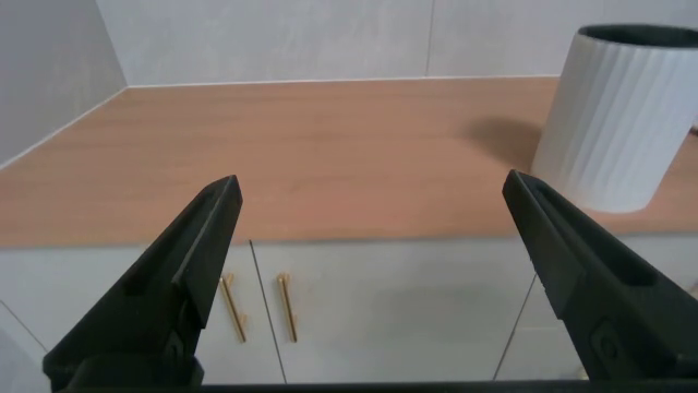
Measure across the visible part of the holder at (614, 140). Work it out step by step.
True span ~ 23.0 cm
Opposite edges: (592, 209), (652, 26)
Span in the image = sqrt((652 - 592)**2 + (209 - 26)**2) = 193 px
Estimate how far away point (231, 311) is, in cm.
52.2
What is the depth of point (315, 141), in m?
0.634
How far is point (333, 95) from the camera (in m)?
0.841
